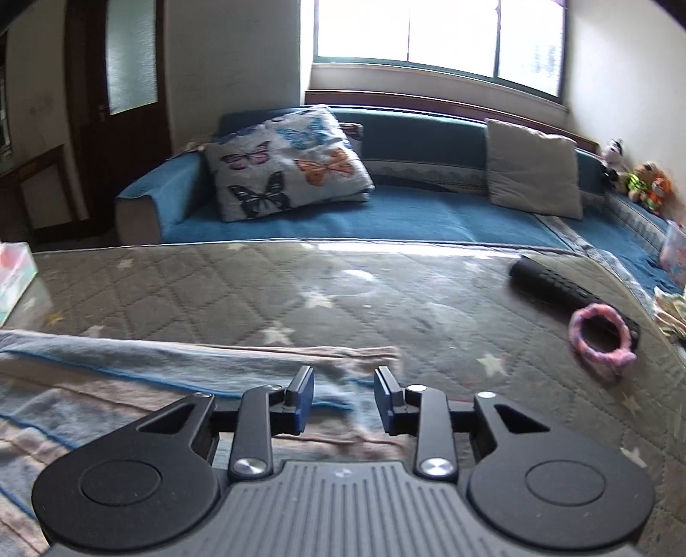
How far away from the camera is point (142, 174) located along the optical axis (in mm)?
1691

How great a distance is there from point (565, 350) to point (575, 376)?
29mm

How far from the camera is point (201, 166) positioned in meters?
1.208

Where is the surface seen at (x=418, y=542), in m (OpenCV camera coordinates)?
(0.012, 0.039, 0.038)

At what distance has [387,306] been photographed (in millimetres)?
260

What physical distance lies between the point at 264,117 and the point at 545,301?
1.526 meters

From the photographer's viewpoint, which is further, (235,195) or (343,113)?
(343,113)

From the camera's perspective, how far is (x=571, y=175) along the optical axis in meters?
1.326

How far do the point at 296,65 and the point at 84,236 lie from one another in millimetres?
1864

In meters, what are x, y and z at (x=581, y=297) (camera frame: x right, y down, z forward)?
(0.233, 0.001, 0.250)

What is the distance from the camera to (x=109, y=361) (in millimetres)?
192

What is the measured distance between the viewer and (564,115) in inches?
73.08

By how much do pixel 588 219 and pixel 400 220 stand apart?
46.92 inches

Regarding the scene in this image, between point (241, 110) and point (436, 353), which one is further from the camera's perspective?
point (241, 110)

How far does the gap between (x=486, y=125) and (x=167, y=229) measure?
60.68 inches

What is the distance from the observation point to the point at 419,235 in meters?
1.083

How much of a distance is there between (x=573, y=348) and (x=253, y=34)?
1819mm

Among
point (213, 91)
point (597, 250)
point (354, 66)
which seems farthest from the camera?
point (354, 66)

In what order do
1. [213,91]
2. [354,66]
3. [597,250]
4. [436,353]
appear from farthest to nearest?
[354,66] → [213,91] → [597,250] → [436,353]

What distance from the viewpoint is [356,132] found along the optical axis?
1366mm

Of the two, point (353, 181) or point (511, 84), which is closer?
point (353, 181)

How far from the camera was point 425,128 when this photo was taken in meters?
1.397

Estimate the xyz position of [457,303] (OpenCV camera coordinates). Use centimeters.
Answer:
(9.9, 0.7, 26.6)
